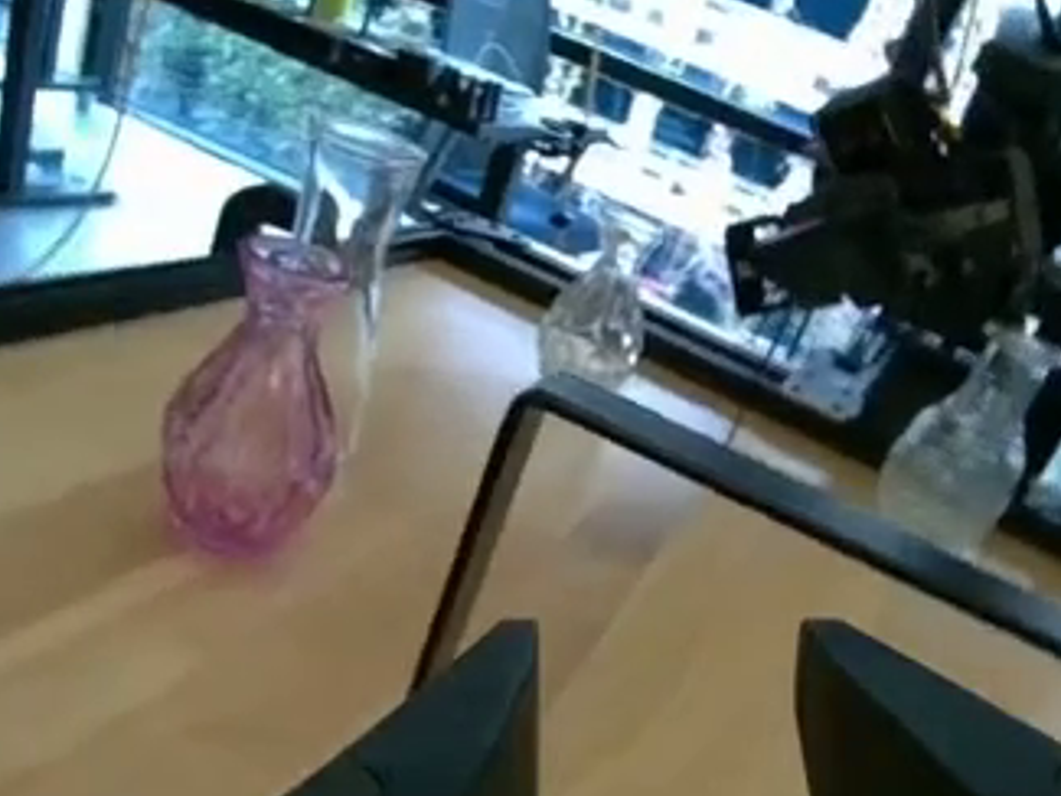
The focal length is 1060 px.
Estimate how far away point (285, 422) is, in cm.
36.9
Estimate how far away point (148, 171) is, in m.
3.416
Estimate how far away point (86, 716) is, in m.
0.294
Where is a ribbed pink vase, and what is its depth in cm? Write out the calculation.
Location: (249, 412)
Opposite edges: (244, 557), (263, 237)
Apparent size = √((263 − 244)² + (557 − 237)²) = 321 px
Real size ≈ 11.3 cm
Distance from the camera = focal length × real size ÷ apparent size = 1060 × 11.3 ÷ 321 = 37.3 cm
